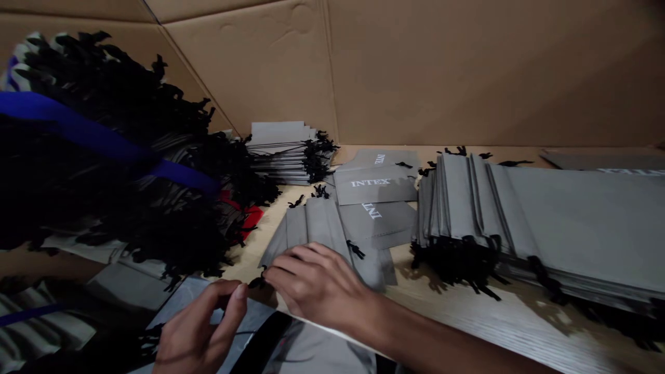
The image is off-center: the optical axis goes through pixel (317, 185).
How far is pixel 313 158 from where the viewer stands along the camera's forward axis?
399 mm

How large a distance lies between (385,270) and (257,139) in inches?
21.01

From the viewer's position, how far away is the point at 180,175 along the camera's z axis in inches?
9.21

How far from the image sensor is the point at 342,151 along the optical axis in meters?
0.578

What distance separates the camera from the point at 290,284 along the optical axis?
0.176 metres

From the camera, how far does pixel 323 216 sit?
31.0cm

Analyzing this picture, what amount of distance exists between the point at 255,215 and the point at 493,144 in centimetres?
68.4

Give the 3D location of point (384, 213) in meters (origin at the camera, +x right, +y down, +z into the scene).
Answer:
(0.131, 0.074, 0.320)

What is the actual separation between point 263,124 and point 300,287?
1.976 feet

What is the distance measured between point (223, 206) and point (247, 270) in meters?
0.155

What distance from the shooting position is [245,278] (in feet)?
0.906

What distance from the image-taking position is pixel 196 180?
0.253 meters

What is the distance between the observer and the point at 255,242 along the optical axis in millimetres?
326

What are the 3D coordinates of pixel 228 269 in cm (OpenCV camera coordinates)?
(-15.8, 19.9, 29.0)

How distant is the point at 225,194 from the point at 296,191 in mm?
172

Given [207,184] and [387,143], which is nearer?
[207,184]

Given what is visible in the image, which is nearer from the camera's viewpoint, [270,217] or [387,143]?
[270,217]

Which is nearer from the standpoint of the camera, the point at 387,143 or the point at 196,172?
the point at 196,172

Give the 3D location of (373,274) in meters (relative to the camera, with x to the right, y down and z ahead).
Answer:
(0.082, 0.173, 0.238)

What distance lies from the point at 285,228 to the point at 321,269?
14.1 cm

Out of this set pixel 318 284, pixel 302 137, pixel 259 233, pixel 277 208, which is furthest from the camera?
pixel 302 137

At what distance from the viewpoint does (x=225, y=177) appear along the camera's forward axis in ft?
0.993

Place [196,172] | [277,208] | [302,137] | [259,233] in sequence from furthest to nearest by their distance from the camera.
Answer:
1. [302,137]
2. [277,208]
3. [259,233]
4. [196,172]
